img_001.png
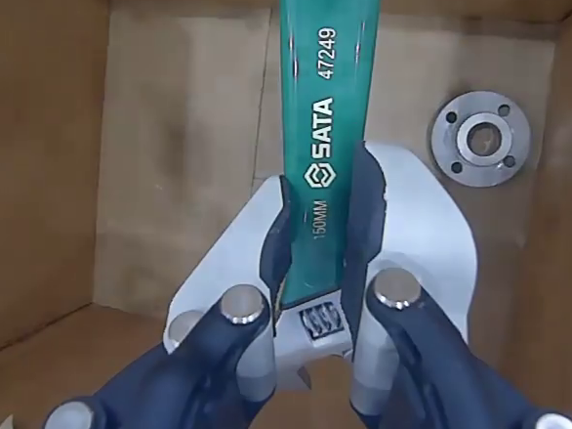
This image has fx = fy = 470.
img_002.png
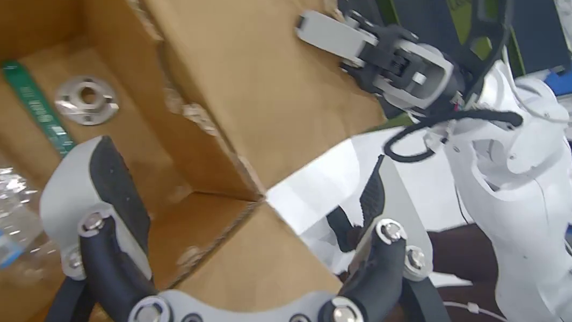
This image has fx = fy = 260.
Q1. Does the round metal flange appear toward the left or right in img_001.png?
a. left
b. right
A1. b

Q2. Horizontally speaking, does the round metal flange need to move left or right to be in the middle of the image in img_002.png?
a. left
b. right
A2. b

